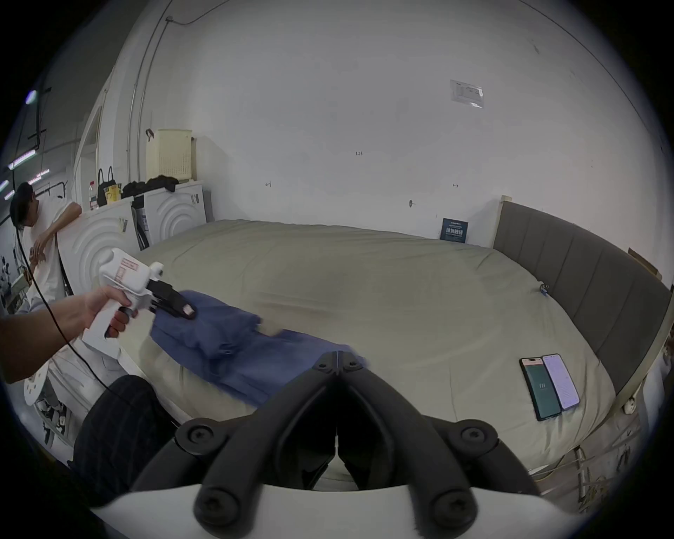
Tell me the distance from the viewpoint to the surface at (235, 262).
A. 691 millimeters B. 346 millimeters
A
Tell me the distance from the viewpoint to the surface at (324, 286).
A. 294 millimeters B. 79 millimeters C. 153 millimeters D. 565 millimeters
D
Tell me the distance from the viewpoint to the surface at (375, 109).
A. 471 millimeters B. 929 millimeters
B
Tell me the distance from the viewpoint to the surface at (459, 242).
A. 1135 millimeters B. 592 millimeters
A
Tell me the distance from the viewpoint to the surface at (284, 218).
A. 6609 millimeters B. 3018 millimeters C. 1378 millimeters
C
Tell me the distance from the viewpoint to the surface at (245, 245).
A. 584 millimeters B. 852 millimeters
B
